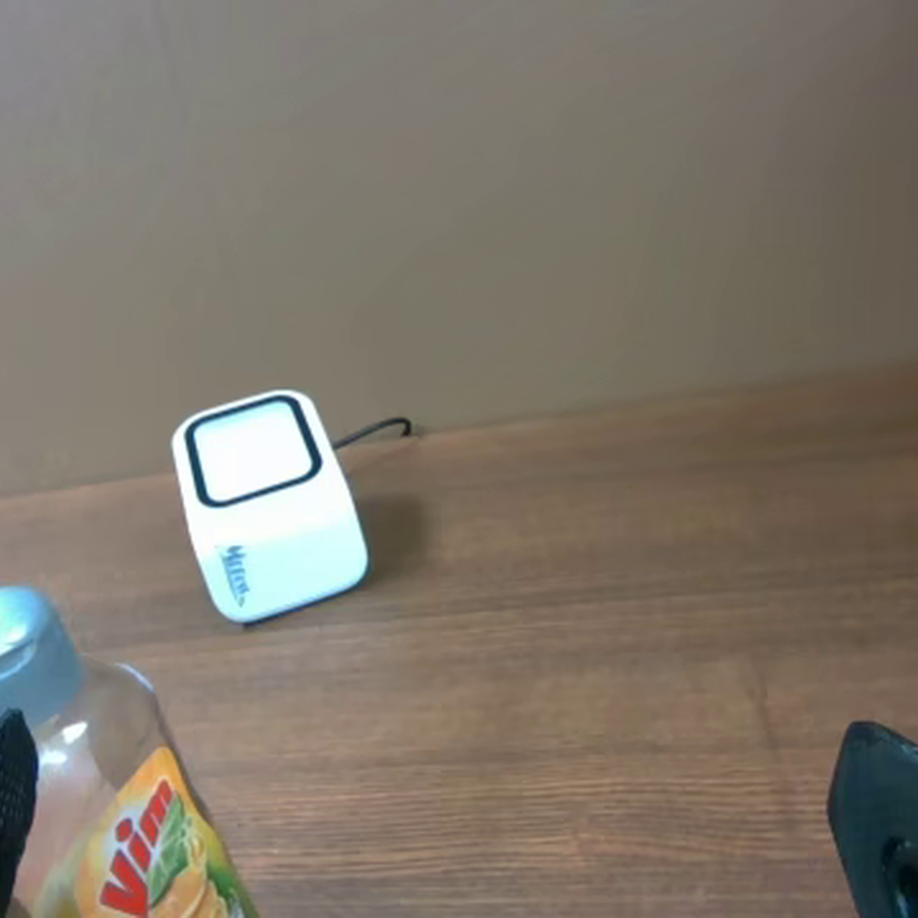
Q1. to avoid bumping into the white barcode scanner seen at (274, 524), should the gripper go left or right?
A1. Right.

Q2. Quick check: is the bottle seen at (126, 852) more than 20cm away from the fingertips on the gripper, as the crow flies?
A2. No.

Q3. With respect to the image's vertical axis, is the white barcode scanner seen at (274, 524) displaced down or up from the bottle seen at (126, 852)?
A3. Up.

Q4. Which way does the white barcode scanner seen at (274, 524) need to move relative to the camera to reach the bottle seen at (126, 852), farther or closer?
A4. Closer.

